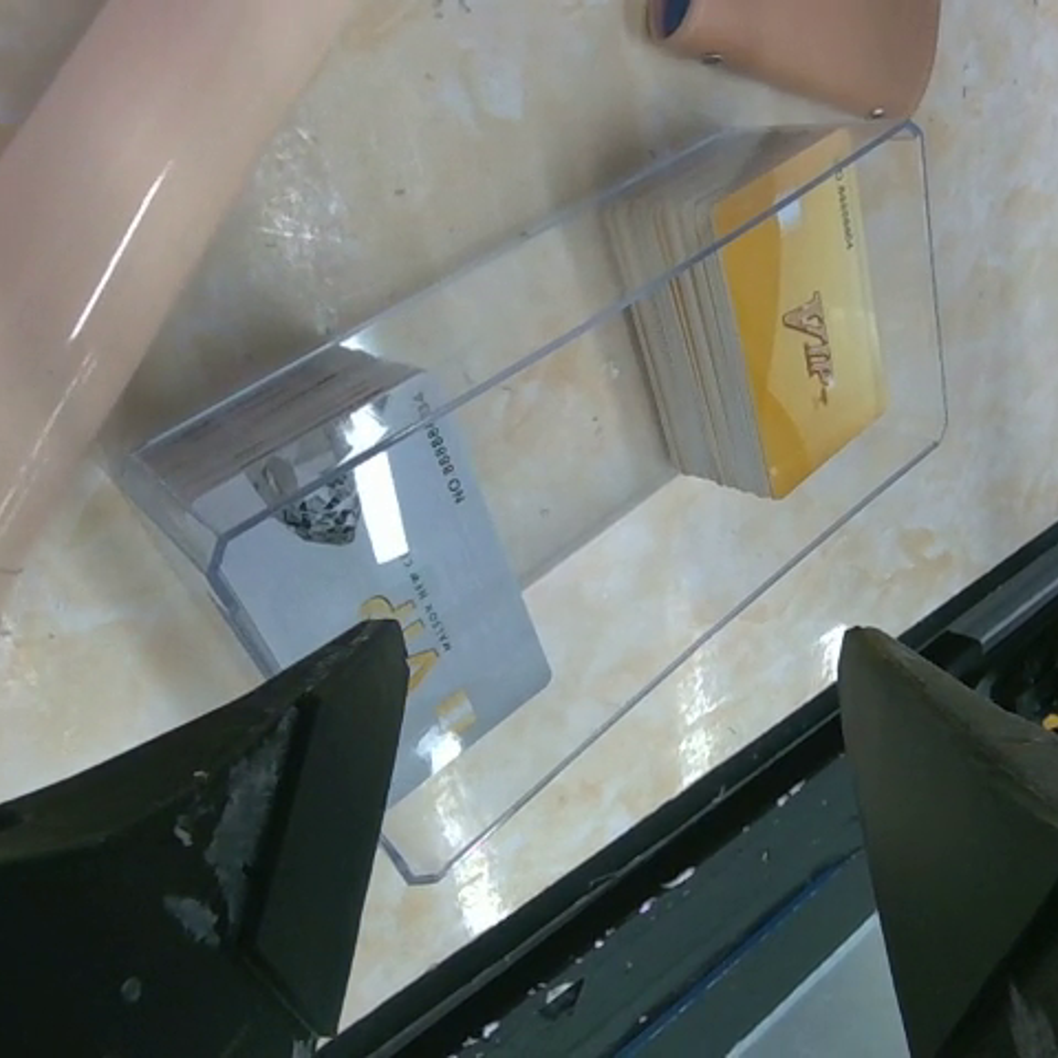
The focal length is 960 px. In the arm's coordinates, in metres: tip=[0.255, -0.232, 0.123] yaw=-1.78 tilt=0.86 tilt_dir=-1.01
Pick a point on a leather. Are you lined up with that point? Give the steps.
Leather: pixel (843, 54)
Spot straight below the gripper: (413, 548)
Error right in the picture ≈ 0.159 m
Error up in the picture ≈ 0.112 m
Picture right, in the arm's axes = (cos(yaw), sin(yaw)) = (cos(-1.78), sin(-1.78)) = (-0.208, -0.978)
Picture up, in the arm's axes = (-sin(yaw), cos(yaw)) = (0.978, -0.208)
Move = error right × picture right + error up × picture up = 0.159 × (-0.208, -0.978) + 0.112 × (0.978, -0.208) = (0.076, -0.179) m
New position = tip + move = (0.255, -0.232) + (0.076, -0.179) = (0.331, -0.411) m
Length of the move = √(0.076² + (-0.179)²) = 0.194 m
Lined up (within 0.02 m)? 0.194 ≥ 0.02, so no
